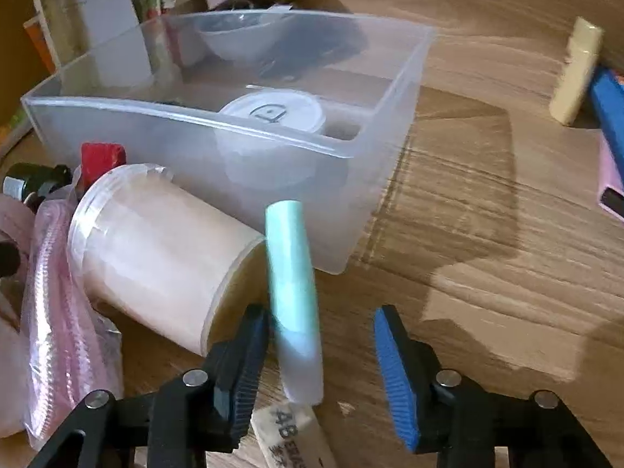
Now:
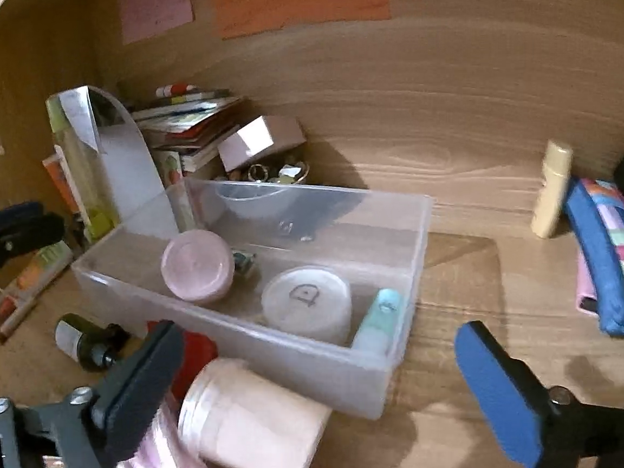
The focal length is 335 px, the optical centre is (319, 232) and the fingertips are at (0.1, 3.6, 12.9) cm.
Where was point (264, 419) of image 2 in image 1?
[165, 236]
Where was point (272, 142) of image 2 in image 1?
out of view
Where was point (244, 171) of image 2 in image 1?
[228, 8]
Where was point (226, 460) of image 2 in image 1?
[115, 295]
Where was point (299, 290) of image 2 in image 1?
[263, 109]
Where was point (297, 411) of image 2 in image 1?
[210, 229]
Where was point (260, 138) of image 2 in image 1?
out of view
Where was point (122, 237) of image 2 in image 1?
[87, 69]
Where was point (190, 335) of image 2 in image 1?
[99, 144]
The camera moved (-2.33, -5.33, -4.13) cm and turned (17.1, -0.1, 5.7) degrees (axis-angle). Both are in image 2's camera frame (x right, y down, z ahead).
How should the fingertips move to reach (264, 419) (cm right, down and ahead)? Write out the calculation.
Same point in image 1: (165, 236)
Lens distortion: large, but it mostly cancels out here
Corrected for the turn = (165, 236) rotated by (-17.1, 0.1, -5.7) degrees = (163, 356)
Disparity in x = 163 − 264 = -101 px
Pixels from centre = 163 − 319 = -156 px
Depth = (focal length × move right − pixels from centre × move ahead) / disparity = (335 × (-2.33) − (-156) × (-4.13)) / (-101) = (-780.55 − 644.28) / (-101) = -1424.83 / (-101) = 14.1 cm
Right of the camera ≈ -2.6 cm
Down from the camera ≈ 8.9 cm
Offset = (right, down, depth) − fingertips = (-2.6, 8.9, 14.1) − (0.1, 3.6, 12.9) = (-2.7, 5.3, 1.2) cm
If I closed now, would that point be between the fingertips? no
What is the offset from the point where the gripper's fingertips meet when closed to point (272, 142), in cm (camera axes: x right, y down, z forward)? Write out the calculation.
Same point in image 1: out of view, so can't triangulate
Depth ≈ 32.5 cm
Right of the camera ≈ -4.7 cm
Down from the camera ≈ -9.0 cm
Offset = (right, down, depth) − fingertips = (-4.7, -9.0, 32.5) − (0.1, 3.6, 12.9) = (-4.8, -12.6, 19.6) cm
If I closed now, would that point be between the fingertips? no
